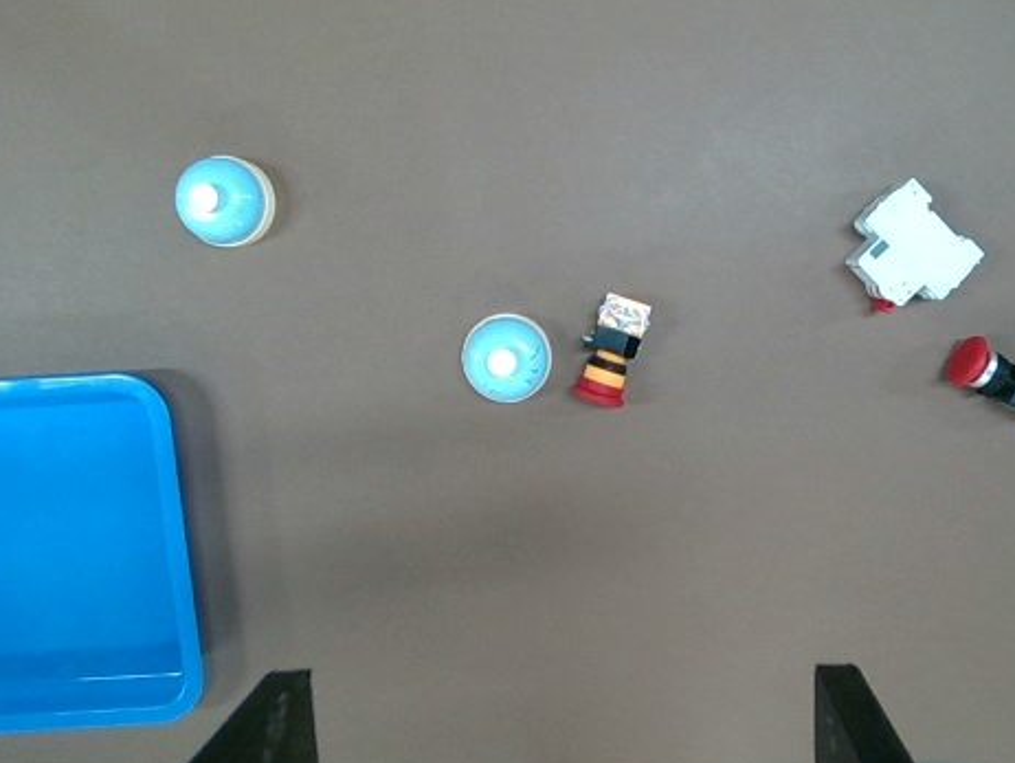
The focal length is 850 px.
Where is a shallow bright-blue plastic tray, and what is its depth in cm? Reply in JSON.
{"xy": [51, 561], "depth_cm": 64.1}
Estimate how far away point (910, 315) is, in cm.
61.1
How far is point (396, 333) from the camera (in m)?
0.620
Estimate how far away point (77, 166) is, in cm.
60.9
